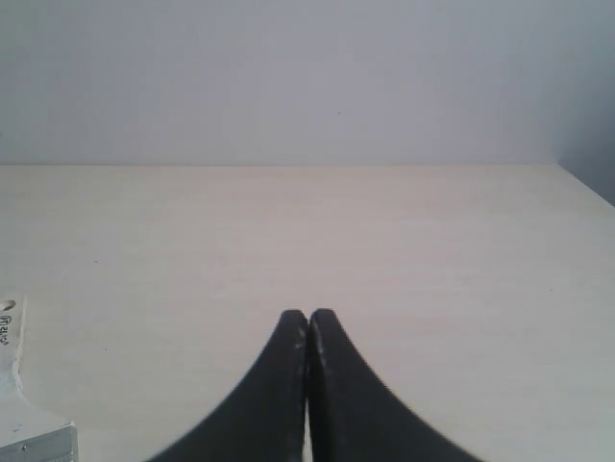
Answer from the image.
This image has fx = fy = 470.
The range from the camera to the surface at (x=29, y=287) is 43.6 centimeters.
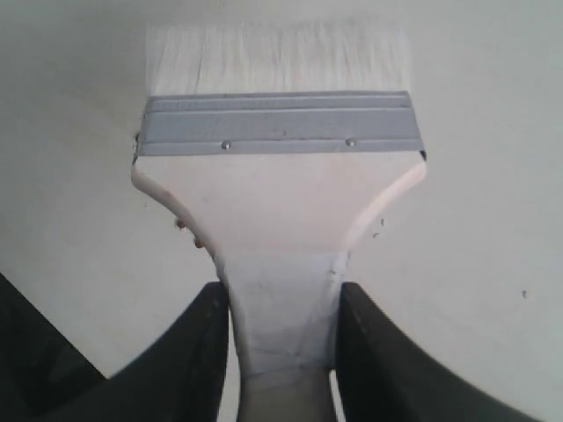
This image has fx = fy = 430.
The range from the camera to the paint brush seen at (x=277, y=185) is 11.4 centimeters.
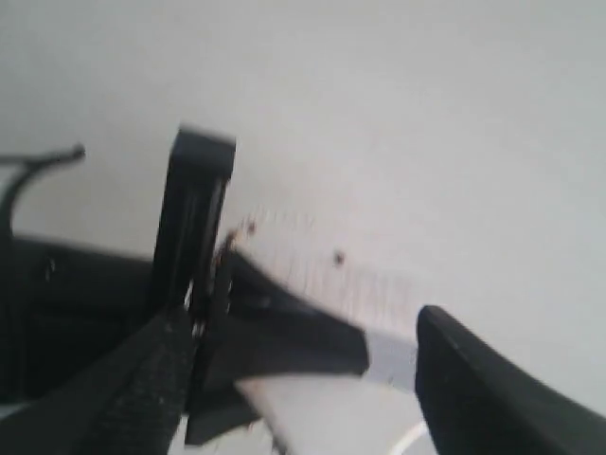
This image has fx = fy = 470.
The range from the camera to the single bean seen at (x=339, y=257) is 40.2 centimeters.
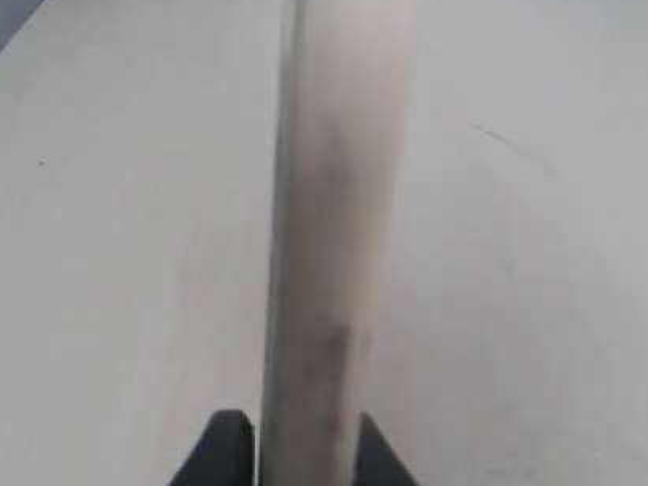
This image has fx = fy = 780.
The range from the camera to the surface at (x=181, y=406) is 28.9 centimeters.
